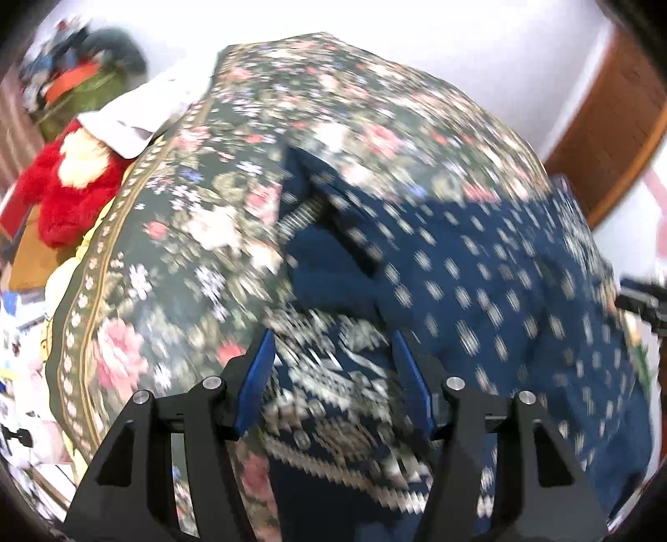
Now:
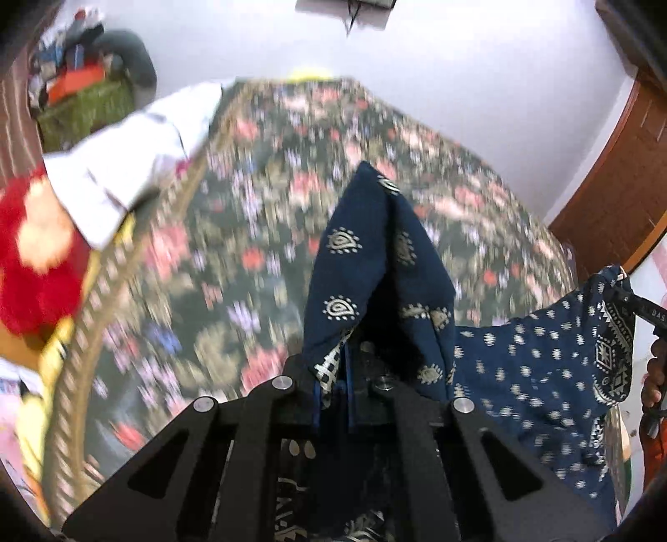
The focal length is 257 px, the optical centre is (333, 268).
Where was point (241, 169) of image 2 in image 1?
[240, 97]
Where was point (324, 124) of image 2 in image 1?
[303, 63]
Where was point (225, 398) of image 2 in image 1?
[234, 210]
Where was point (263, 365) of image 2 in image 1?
[262, 193]
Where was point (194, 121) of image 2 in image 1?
[198, 78]
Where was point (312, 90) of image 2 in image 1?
[291, 42]
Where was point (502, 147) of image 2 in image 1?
[484, 86]
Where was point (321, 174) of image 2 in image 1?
[302, 94]
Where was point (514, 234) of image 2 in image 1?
[470, 122]
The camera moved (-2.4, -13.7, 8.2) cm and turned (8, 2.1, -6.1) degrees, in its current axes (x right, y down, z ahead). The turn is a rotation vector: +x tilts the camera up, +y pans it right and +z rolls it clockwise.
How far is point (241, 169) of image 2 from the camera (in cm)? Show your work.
In image 1: (240, 97)
Lens distortion: too large to triangulate
Estimated depth ≈ 31.1 cm
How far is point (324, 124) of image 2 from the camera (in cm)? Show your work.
In image 1: (303, 63)
Lens distortion: too large to triangulate
Estimated depth ≈ 40.7 cm
